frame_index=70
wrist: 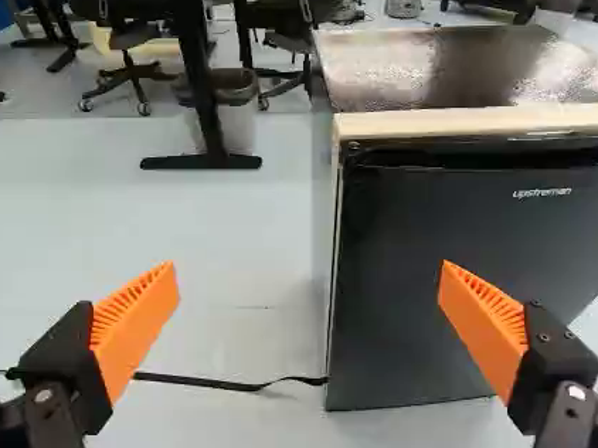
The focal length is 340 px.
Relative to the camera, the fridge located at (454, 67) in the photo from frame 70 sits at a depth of 47.6 centimeters.
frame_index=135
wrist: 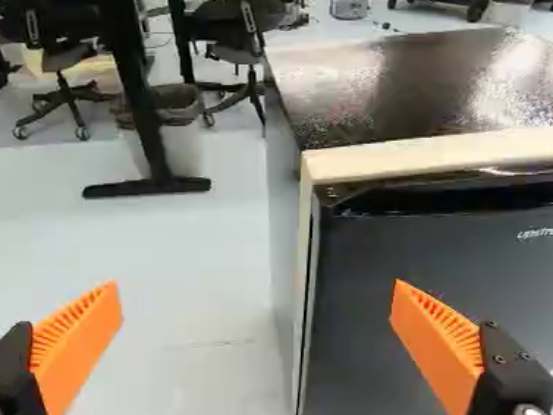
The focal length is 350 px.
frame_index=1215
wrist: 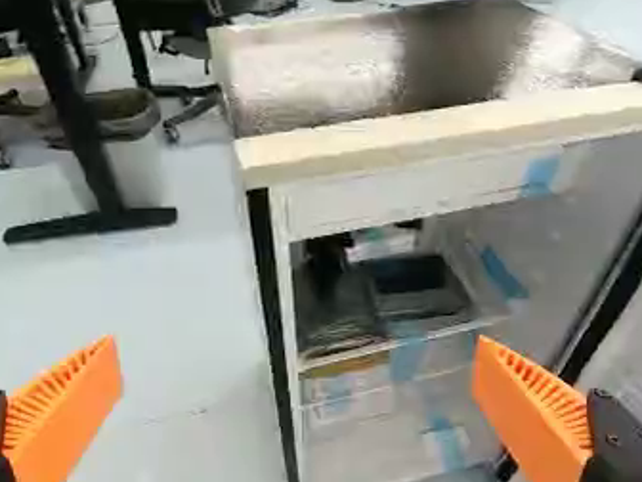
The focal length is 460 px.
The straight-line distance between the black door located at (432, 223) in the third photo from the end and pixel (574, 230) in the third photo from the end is 20.4 centimeters.
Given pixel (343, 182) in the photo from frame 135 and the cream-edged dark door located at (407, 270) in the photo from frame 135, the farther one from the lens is the cream-edged dark door located at (407, 270) in the photo from frame 135.
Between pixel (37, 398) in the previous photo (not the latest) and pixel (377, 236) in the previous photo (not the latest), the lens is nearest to pixel (37, 398) in the previous photo (not the latest).
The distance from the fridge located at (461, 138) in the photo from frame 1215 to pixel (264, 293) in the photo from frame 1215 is 24.0 centimeters.
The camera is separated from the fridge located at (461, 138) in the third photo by 40.1 centimeters.
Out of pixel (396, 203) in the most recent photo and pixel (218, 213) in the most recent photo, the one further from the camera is pixel (218, 213) in the most recent photo.
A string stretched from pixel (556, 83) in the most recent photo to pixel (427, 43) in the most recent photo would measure 16.5 centimeters.
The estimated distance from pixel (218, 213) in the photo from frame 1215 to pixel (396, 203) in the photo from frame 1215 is 118.5 centimeters.
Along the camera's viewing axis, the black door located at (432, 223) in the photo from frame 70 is 40.5 centimeters out.
